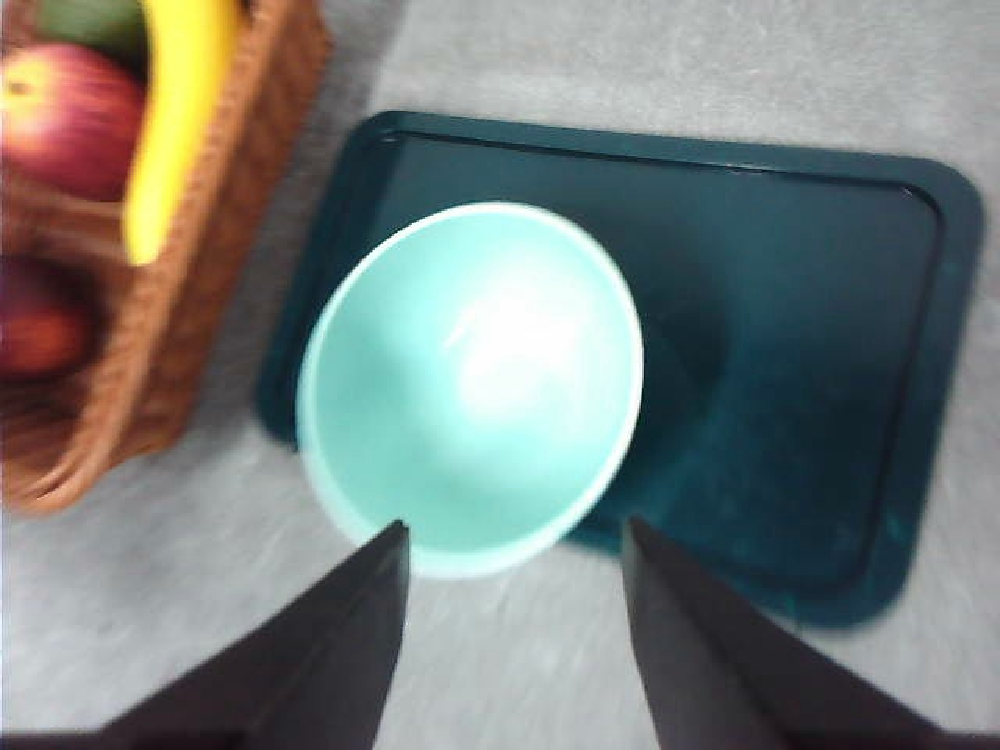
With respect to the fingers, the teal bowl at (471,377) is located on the left.
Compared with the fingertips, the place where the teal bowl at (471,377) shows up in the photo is higher.
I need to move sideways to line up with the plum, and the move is 8.5 in left.
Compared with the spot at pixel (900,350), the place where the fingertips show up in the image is lower.
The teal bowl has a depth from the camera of 11.2 in.
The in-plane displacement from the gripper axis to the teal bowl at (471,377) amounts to 0.7 in left and 1.3 in down.
